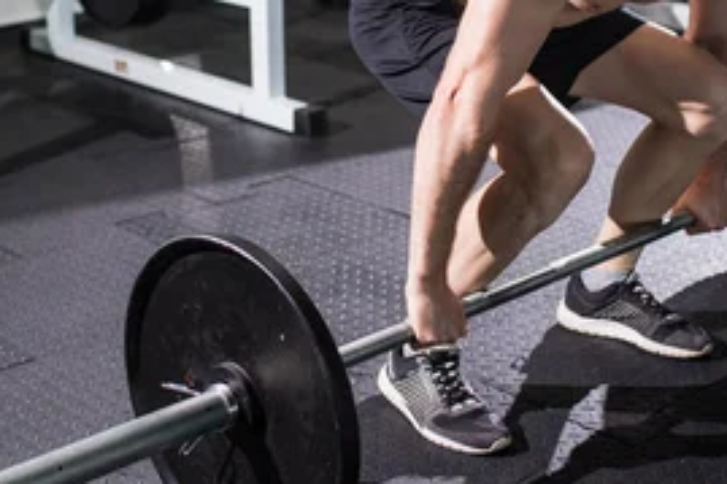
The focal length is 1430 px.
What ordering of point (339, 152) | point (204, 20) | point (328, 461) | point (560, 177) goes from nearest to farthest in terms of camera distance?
point (328, 461) < point (560, 177) < point (339, 152) < point (204, 20)

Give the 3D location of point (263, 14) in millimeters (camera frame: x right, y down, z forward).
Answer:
(-246, -559, 3478)

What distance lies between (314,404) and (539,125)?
583 millimetres

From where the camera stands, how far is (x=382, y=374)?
2213mm

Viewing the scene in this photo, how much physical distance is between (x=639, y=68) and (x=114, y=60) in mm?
2257

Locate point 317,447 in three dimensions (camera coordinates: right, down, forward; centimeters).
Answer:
(-5, 23, 161)

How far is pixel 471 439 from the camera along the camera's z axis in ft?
6.78

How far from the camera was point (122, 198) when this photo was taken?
3.12 metres

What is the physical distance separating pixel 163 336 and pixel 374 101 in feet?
7.14

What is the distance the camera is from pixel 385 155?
3430 millimetres

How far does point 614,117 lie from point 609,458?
71.0 inches

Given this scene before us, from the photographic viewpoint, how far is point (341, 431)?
1546 millimetres

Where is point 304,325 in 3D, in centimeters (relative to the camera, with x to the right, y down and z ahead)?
(-6, 9, 155)

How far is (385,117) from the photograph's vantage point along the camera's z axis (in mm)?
3730

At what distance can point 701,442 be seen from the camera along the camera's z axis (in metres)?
2.11

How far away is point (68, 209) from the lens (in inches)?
120

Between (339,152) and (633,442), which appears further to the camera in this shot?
(339,152)

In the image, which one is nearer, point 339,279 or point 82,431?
point 82,431

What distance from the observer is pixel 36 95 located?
3907mm

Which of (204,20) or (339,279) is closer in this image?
(339,279)

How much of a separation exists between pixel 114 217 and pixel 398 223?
599 millimetres

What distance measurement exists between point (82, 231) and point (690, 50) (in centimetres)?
137

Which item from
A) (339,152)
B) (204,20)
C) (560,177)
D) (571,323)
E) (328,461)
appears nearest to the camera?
(328,461)
